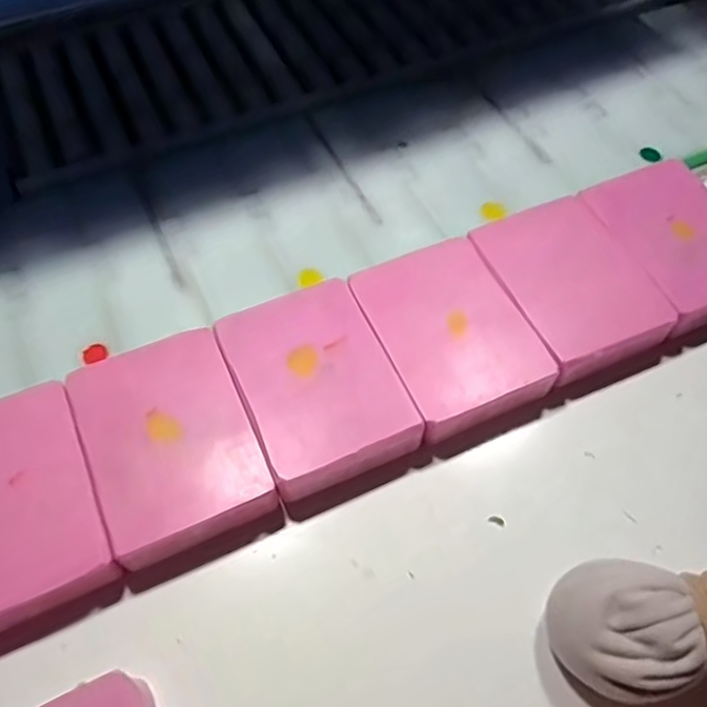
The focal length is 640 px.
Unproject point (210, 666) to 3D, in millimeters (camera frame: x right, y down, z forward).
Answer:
(-47, 103, 212)

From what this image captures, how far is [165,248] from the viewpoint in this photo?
29.4cm

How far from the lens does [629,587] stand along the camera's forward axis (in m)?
0.200

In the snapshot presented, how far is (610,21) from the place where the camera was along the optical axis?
1.299 ft

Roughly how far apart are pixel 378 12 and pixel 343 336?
0.261 metres

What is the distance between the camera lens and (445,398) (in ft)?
0.796

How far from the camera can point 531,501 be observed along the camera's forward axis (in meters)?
0.241

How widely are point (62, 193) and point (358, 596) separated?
24.0 cm

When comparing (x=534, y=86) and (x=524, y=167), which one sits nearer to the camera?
(x=524, y=167)

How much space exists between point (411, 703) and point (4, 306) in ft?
0.743

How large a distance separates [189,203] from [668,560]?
2.644ft

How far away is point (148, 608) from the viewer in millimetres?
220

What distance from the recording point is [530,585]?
8.91 inches

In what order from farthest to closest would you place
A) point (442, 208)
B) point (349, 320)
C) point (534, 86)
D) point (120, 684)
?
point (534, 86), point (442, 208), point (349, 320), point (120, 684)

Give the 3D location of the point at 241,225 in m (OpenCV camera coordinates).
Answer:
(-0.053, -0.061, 0.305)

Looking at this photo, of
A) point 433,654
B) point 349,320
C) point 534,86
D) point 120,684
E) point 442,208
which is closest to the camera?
point 120,684

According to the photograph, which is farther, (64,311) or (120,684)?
(64,311)

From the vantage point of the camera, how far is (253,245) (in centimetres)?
29.9

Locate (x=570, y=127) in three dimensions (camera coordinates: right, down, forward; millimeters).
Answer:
(115, -119, 340)

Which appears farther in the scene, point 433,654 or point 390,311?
point 390,311

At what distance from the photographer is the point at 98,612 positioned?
221mm

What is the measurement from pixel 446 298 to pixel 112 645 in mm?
178

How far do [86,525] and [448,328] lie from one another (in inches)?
5.96
